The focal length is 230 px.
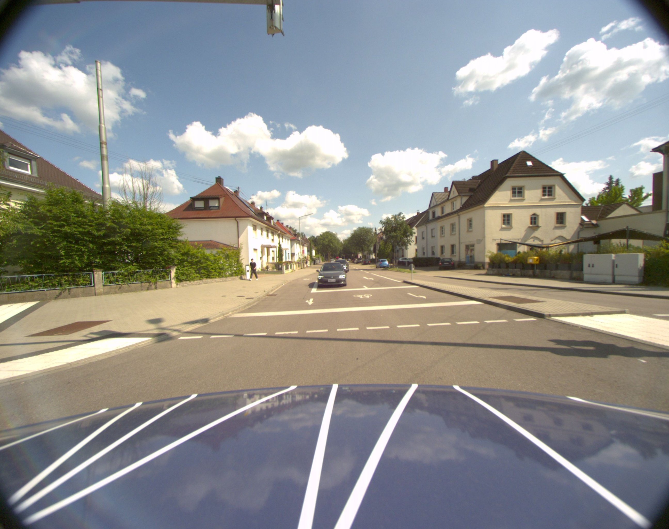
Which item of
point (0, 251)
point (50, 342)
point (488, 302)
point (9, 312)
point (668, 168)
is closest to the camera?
point (50, 342)

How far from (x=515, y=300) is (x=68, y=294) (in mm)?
18042

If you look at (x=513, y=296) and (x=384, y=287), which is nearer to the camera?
(x=513, y=296)

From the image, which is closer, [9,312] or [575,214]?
[9,312]

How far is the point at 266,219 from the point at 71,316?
3008 cm

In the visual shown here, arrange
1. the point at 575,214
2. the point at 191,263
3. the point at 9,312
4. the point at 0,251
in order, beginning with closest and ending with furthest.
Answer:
the point at 9,312 < the point at 0,251 < the point at 191,263 < the point at 575,214

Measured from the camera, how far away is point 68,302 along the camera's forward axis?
34.0 ft

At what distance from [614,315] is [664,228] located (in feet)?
77.5

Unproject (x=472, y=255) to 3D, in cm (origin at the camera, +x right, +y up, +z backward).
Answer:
(1669, 138, -2865)

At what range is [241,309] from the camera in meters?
8.77

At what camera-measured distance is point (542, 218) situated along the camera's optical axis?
25.7m

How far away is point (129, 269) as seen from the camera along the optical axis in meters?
12.1

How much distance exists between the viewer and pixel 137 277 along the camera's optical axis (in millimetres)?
12446

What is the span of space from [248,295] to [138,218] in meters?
6.63

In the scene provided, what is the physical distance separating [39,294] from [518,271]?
2704 centimetres

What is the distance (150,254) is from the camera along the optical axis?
41.2 ft

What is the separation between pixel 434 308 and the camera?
770 centimetres

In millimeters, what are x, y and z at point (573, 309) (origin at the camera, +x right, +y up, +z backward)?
(6323, -1127, -6244)

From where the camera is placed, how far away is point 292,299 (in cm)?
1119

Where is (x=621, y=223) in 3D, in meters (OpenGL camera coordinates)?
(28.69, 4.34, -23.61)

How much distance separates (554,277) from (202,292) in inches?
840

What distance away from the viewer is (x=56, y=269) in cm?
1019

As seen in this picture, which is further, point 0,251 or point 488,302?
point 0,251
